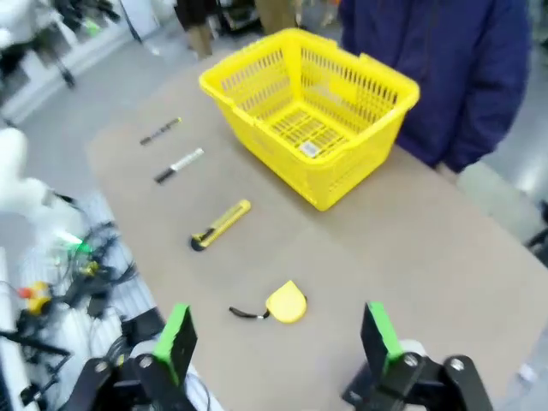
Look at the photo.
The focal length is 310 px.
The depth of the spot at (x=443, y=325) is 43.1 centimetres.
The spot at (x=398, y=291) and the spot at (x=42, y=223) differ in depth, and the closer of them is the spot at (x=398, y=291).
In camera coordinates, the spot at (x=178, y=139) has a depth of 77.0 centimetres.
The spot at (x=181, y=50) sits 284.6 centimetres from the camera.
